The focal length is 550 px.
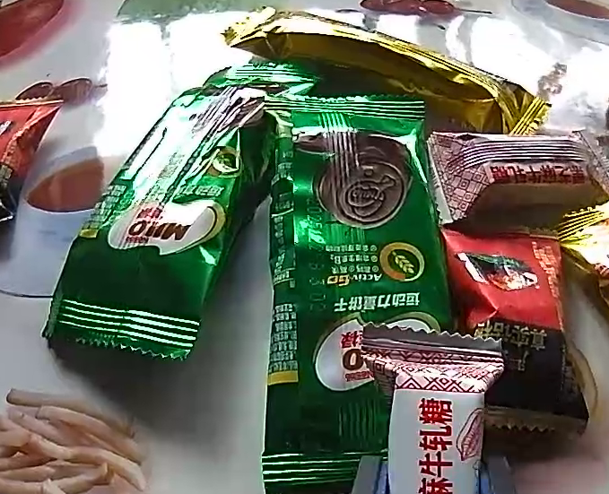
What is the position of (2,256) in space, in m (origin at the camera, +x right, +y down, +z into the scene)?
(-0.103, -0.001, 0.167)

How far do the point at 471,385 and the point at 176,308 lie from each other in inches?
2.95

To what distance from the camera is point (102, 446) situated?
12.9cm

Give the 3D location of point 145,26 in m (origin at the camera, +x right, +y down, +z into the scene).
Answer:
(-0.083, -0.111, 0.255)

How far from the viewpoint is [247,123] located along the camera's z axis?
17.4 cm

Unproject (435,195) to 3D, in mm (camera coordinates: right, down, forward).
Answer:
(39, -16, 165)

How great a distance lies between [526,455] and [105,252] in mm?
125

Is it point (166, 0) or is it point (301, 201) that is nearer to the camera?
point (301, 201)

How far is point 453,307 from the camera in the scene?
0.141m

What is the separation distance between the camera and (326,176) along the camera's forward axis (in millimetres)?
159

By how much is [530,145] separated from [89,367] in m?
0.148

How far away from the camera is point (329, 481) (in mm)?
118

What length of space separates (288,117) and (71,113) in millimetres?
101

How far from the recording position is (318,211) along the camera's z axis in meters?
0.152

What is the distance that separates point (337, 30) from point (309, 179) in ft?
0.268

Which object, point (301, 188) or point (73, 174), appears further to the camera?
point (73, 174)

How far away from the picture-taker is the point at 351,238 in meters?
0.148

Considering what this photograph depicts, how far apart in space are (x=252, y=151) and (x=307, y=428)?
88 millimetres

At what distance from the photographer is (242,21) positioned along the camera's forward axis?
225 mm

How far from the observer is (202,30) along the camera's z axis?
0.817 feet

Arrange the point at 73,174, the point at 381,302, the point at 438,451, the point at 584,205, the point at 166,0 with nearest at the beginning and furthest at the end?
the point at 438,451, the point at 381,302, the point at 584,205, the point at 73,174, the point at 166,0

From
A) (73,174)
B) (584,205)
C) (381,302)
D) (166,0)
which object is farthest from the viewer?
(166,0)

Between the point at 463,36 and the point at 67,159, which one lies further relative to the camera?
the point at 463,36
